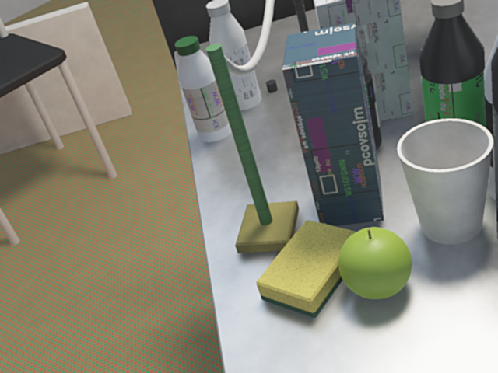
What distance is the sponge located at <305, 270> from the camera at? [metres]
About 0.617 metres.

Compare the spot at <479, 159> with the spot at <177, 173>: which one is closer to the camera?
The spot at <479, 159>.

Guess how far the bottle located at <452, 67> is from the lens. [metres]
About 0.637 metres.

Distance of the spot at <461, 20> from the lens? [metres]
About 0.632 metres.

